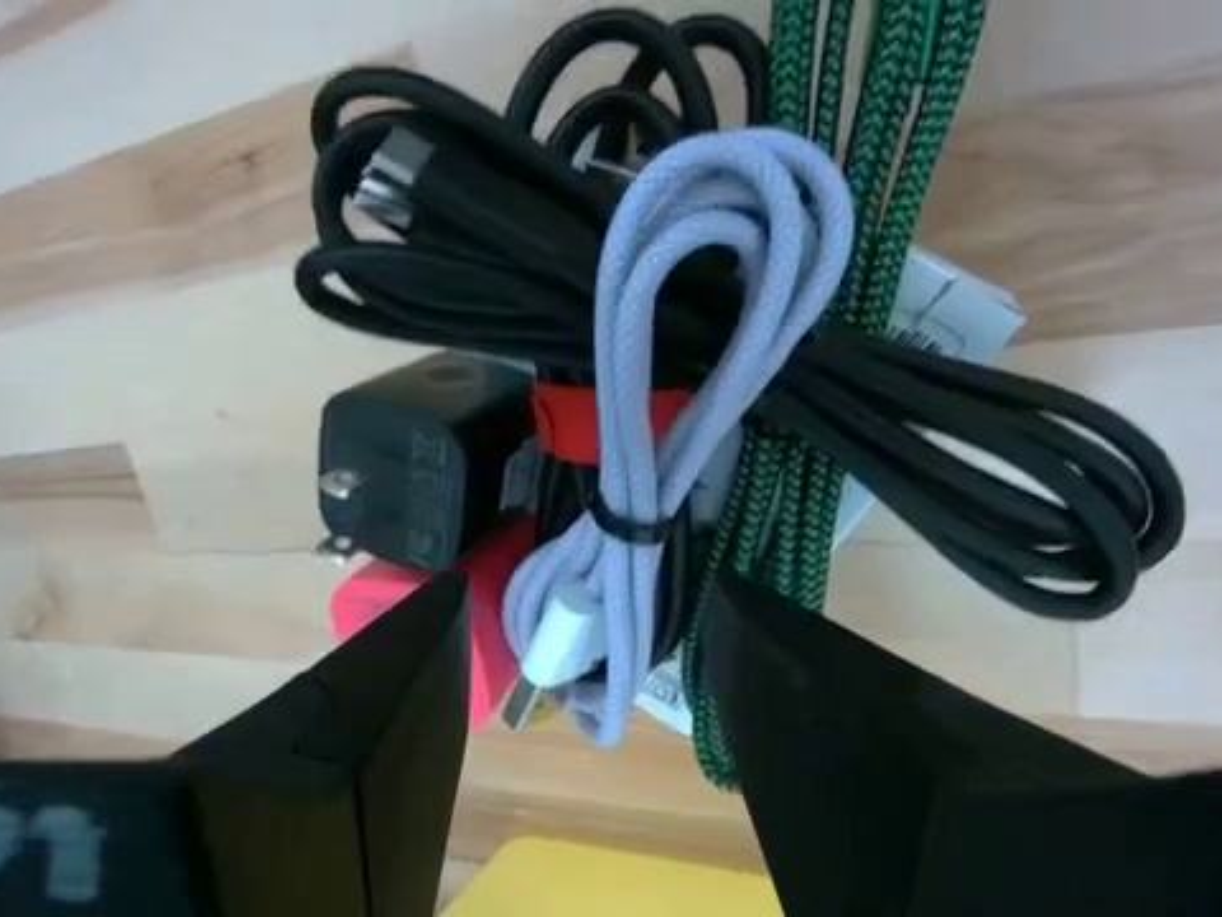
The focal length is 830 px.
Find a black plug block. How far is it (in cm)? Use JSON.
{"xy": [413, 472], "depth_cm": 14.8}
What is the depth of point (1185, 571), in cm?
16.5
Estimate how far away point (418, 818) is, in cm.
7.5
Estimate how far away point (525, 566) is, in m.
0.14
